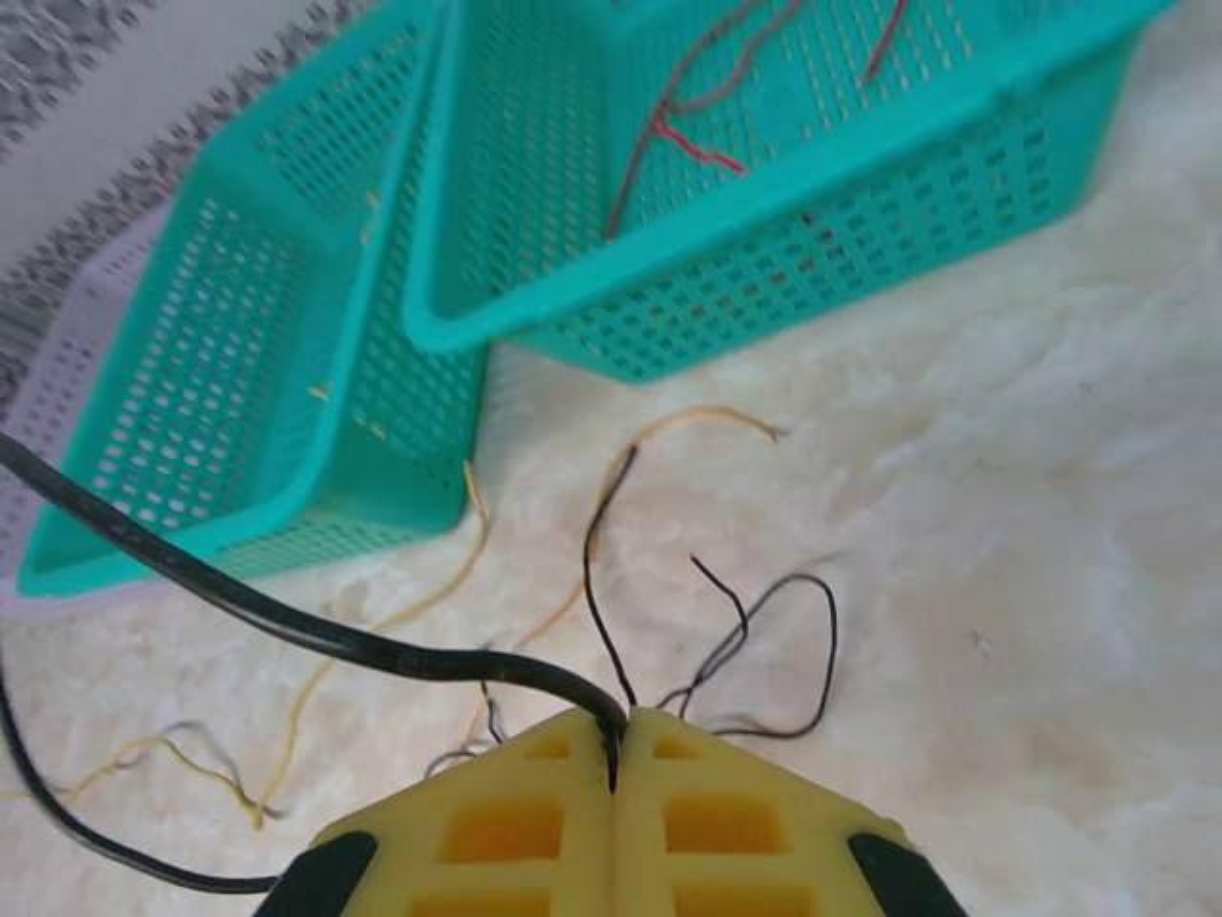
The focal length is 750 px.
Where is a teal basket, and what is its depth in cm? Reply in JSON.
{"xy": [1024, 132], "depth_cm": 21.1}
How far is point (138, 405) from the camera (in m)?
0.46
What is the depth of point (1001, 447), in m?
0.24
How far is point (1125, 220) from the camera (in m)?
0.25
